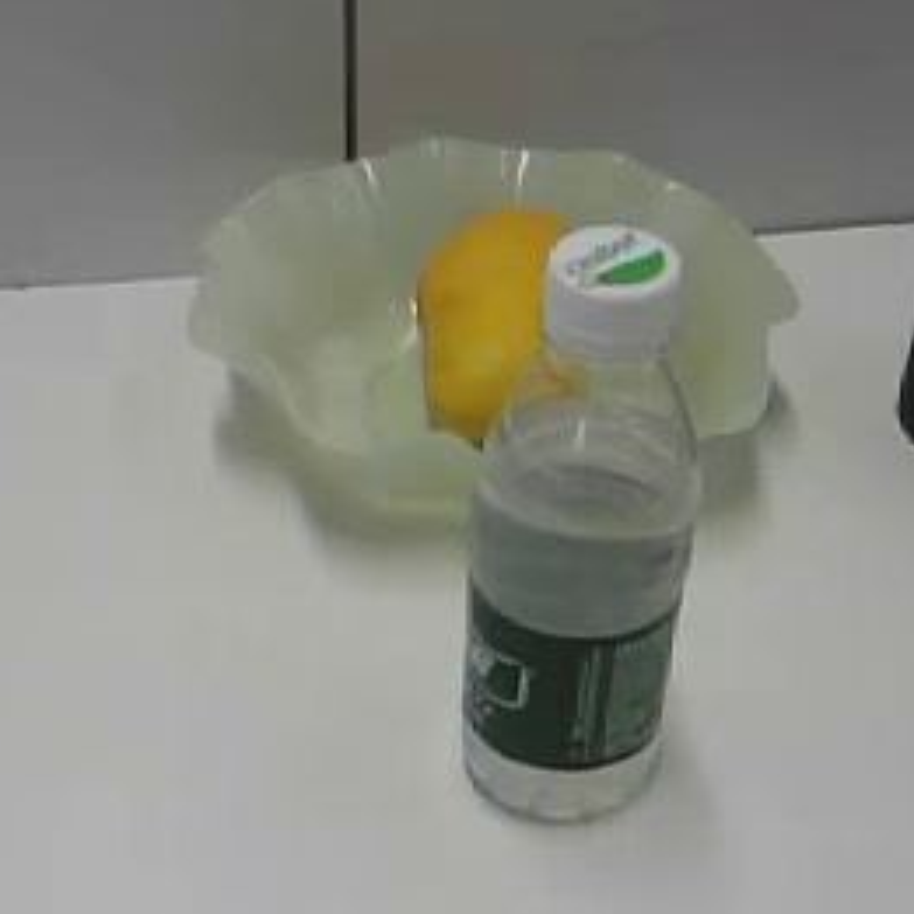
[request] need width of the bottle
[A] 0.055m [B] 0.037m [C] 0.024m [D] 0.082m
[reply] A
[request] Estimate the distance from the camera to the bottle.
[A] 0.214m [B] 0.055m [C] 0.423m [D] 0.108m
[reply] C
